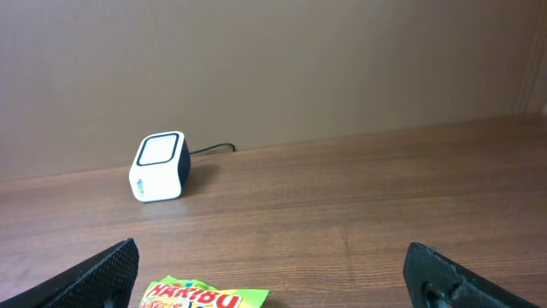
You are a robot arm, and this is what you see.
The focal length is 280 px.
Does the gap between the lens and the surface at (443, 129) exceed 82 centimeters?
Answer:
No
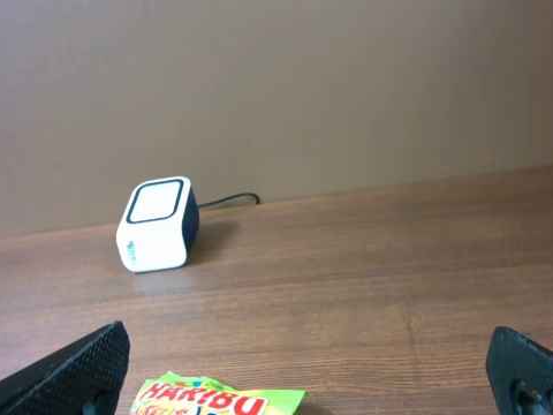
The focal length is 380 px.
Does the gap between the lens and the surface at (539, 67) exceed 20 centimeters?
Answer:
Yes
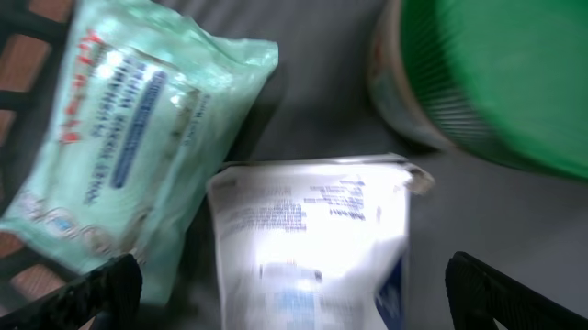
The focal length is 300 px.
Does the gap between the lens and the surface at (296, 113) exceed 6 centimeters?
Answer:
Yes
